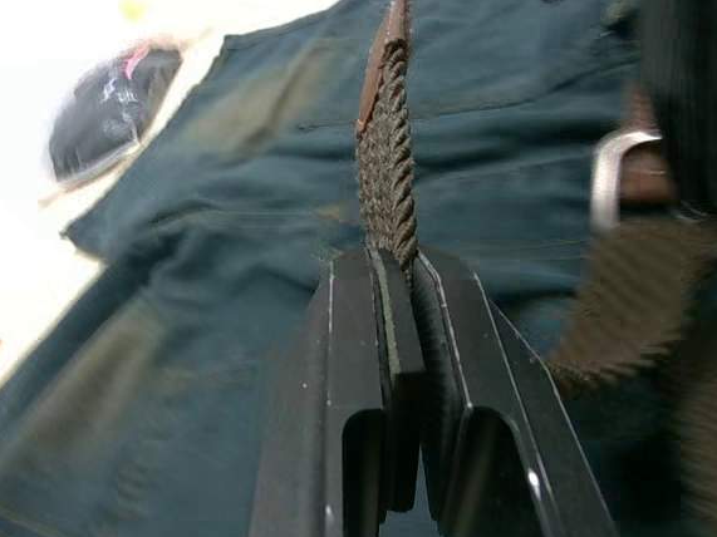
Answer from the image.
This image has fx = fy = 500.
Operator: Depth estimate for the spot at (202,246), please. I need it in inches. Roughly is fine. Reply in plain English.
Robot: The distance between the lens and the spot at (202,246) is 11 inches.
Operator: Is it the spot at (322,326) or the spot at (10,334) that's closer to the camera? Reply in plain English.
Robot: Of the spot at (322,326) and the spot at (10,334), the one in front from the camera's view is the spot at (322,326).
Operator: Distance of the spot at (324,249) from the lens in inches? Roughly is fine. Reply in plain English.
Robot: The z-distance from the camera to the spot at (324,249) is 10 inches.
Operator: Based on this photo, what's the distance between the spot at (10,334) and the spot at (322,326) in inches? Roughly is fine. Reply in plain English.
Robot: The spot at (322,326) lies at a distance from the spot at (10,334) of about 19 inches.
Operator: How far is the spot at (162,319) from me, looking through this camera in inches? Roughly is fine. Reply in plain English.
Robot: The depth of the spot at (162,319) is 11 inches.
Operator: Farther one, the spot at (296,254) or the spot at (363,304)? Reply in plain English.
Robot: Seen from the camera, of the spot at (296,254) and the spot at (363,304) the further one is the spot at (296,254).
